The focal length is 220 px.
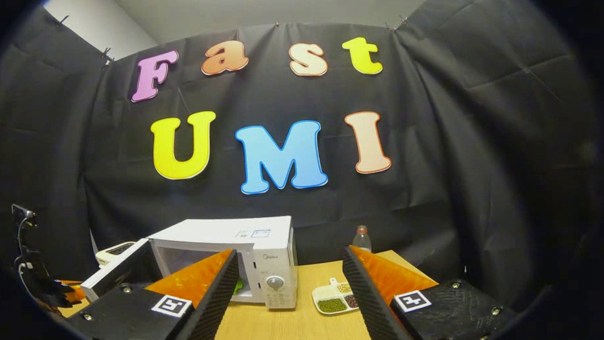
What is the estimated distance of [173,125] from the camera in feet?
2.511

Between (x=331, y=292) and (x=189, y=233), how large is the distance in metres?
0.447

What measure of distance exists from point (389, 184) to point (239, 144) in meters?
0.634

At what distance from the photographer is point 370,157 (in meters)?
0.831

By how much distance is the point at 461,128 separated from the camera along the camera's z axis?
0.693m

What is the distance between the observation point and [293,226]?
786 mm

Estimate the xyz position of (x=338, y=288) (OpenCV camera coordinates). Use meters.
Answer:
(0.112, 0.390, 0.518)

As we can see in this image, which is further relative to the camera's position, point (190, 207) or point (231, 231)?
point (190, 207)

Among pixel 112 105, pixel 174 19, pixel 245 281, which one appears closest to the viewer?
pixel 245 281

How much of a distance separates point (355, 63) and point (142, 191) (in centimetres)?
119.6

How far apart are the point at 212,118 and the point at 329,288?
2.695 ft

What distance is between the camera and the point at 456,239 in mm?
741

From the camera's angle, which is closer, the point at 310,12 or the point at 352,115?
the point at 352,115

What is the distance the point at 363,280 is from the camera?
103mm

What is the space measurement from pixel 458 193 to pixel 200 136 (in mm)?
1123

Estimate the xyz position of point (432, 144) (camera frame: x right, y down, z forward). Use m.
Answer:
(0.582, -0.124, 0.804)

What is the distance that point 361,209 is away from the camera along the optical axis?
0.808 m

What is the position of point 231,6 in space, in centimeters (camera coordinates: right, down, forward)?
(-70.3, -195.0, 148.3)

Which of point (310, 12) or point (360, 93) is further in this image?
point (310, 12)

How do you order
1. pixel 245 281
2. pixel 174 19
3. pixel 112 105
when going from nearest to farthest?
pixel 245 281 → pixel 112 105 → pixel 174 19

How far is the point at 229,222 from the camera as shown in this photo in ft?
2.156

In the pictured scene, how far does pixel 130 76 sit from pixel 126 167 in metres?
0.573

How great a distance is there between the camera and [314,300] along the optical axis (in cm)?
46.7
